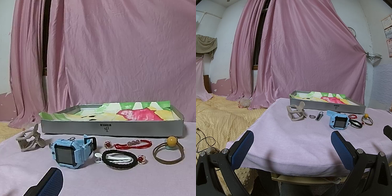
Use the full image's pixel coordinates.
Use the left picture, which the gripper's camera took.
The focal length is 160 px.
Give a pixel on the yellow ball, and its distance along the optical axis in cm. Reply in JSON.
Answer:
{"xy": [172, 141], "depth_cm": 24.6}

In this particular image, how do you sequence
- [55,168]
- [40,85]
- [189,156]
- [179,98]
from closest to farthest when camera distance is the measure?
[55,168] < [189,156] < [179,98] < [40,85]

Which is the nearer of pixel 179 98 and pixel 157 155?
pixel 157 155

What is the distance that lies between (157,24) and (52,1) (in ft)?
3.176

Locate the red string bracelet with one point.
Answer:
(131, 145)

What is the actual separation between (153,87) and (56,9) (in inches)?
42.98

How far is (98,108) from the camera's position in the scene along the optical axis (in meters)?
0.598

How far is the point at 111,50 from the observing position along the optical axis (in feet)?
3.934

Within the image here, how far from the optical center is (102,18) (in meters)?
1.219

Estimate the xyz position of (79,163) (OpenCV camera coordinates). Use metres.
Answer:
(-0.030, 0.094, 0.222)

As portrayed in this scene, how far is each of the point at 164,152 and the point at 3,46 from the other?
228.0 centimetres

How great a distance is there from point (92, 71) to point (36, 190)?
1.172 metres

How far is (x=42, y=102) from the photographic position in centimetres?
161.0

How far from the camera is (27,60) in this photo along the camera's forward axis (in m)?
1.573

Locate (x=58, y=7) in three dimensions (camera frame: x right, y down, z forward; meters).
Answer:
(-0.394, -0.825, 1.275)

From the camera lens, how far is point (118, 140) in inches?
12.52

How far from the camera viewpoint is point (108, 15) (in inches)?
47.54

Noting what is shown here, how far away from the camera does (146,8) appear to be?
1100 mm

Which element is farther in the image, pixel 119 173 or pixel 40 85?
pixel 40 85
